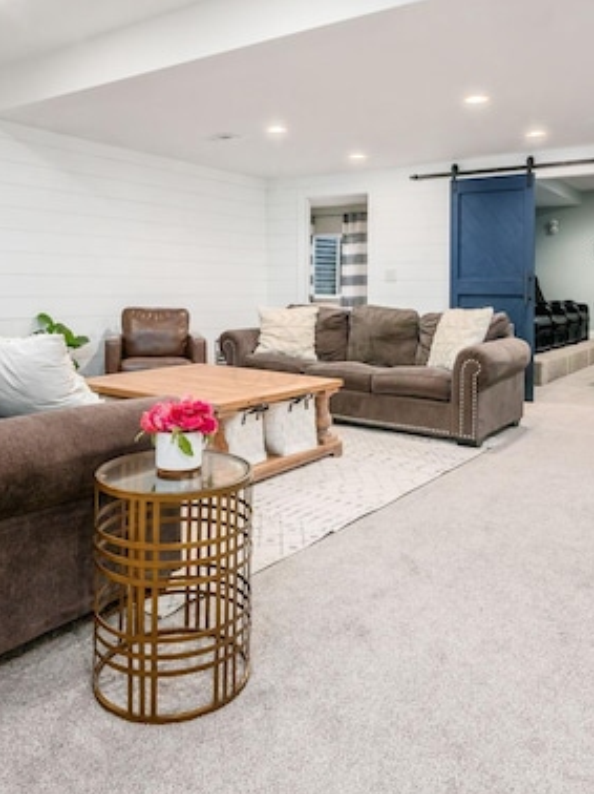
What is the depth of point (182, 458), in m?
1.758
